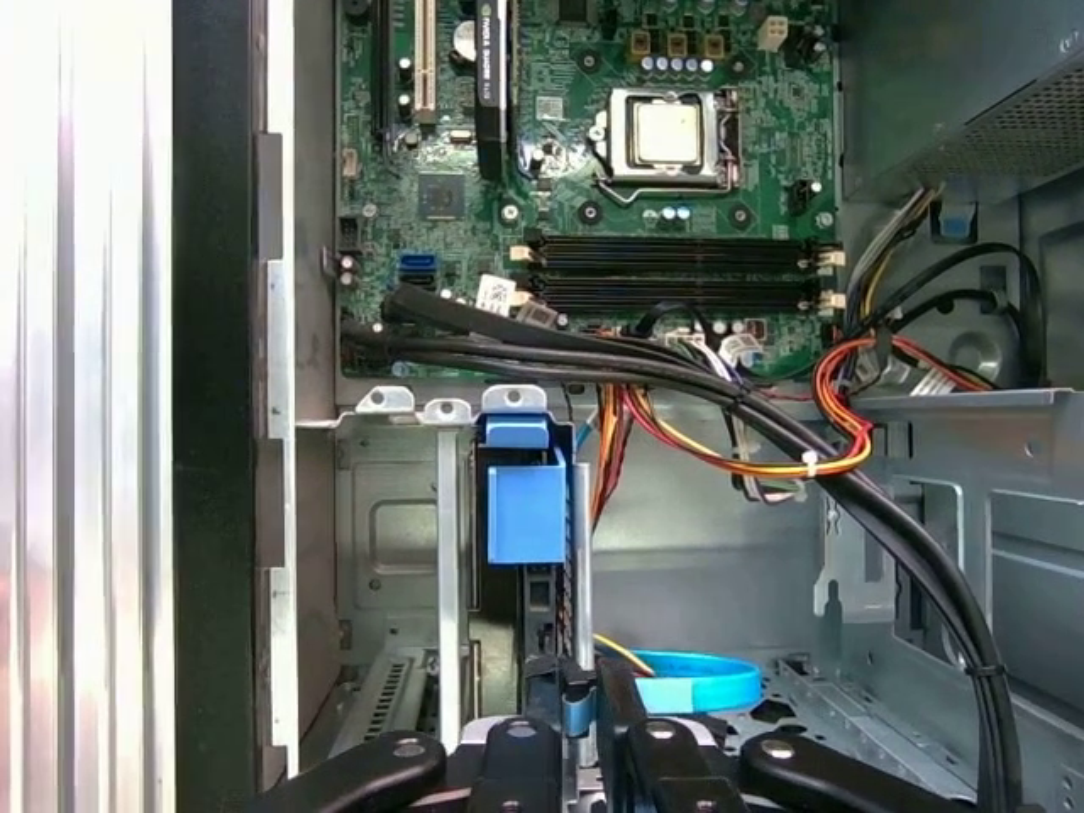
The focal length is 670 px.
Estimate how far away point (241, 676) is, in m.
0.16
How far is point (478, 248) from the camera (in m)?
0.32
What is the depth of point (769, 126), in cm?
33.2
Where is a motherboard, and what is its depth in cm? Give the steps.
Position in the image: (569, 165)
Opposite edges: (337, 188), (834, 188)
Span in pixels = 834 − 337 = 497 px
Real span ≈ 24.4 cm
Distance = focal length × real span ÷ span in pixels = 670 × 24.4 ÷ 497 = 32.9 cm
